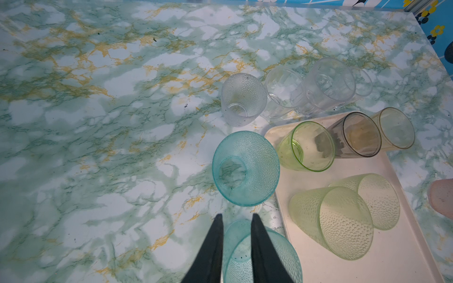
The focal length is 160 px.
Query: My fingers vs the tray at <398, 260>: how far apart, left to right (centimetres)?
Result: 30.2 centimetres right
Query: How far does the teal tumbler at <246, 163> sit to either side of the jaws (centimetres)?
Result: 2.1 centimetres right
Query: Question for the scene: gripper goes 5 centimetres ahead in its facing direction — is the tray at <398, 260> still beyond it?
Result: Yep
